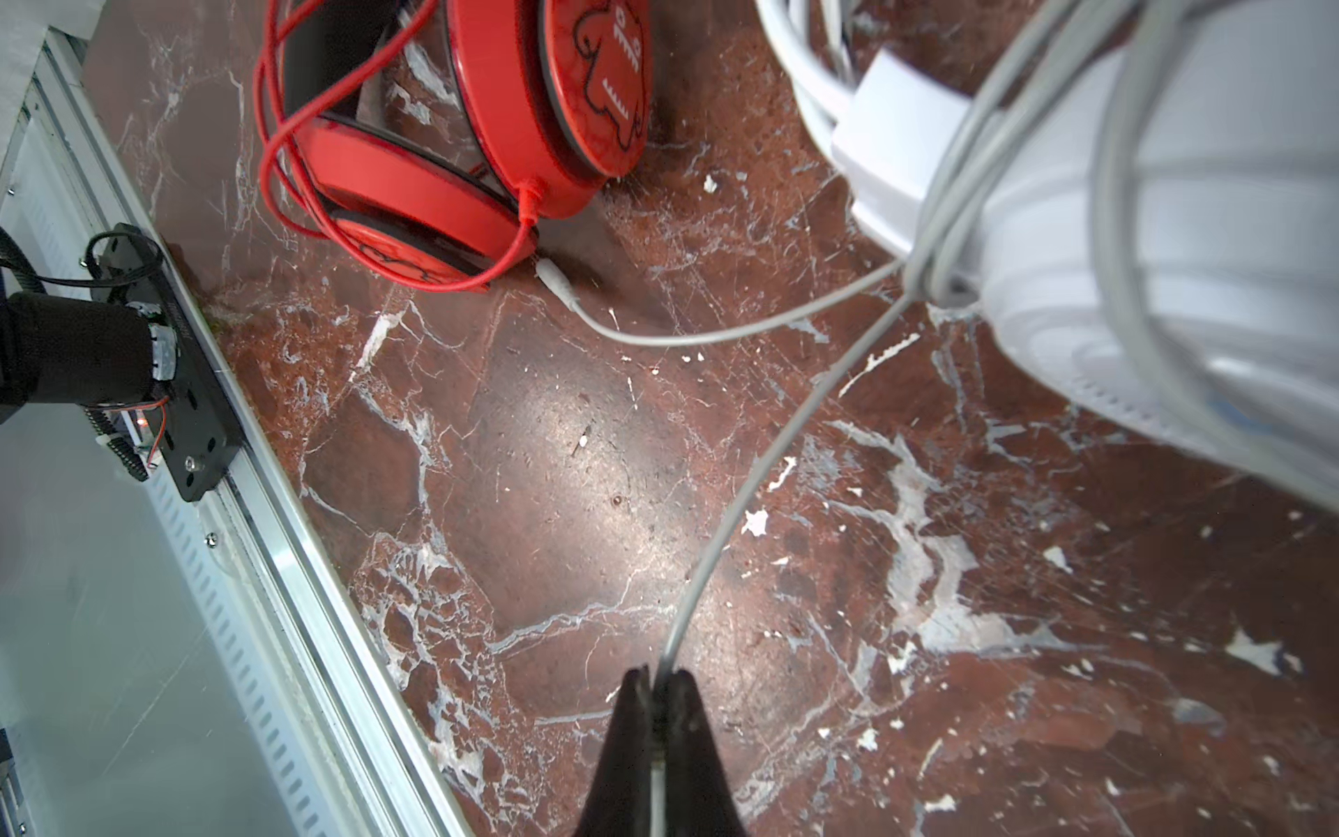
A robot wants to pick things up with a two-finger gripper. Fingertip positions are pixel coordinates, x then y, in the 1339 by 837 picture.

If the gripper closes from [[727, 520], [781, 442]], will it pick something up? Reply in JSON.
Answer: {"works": false, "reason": "slips"}

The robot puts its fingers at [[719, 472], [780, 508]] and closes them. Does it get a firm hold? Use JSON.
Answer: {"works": true}

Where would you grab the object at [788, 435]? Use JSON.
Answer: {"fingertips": [[716, 453], [794, 512]]}

